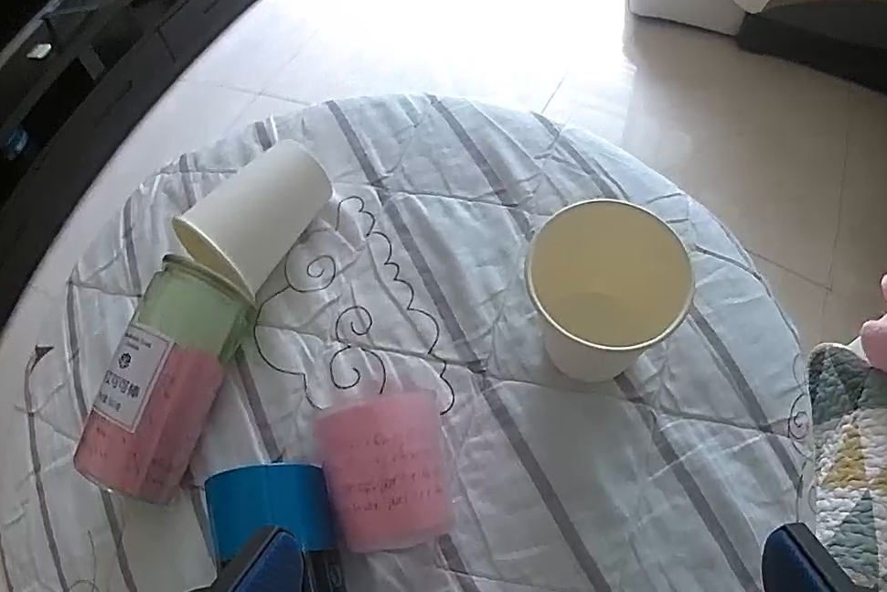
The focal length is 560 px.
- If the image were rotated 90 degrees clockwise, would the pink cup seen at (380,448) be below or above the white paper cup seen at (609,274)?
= above
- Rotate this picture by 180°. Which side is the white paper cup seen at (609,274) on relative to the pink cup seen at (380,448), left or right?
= left
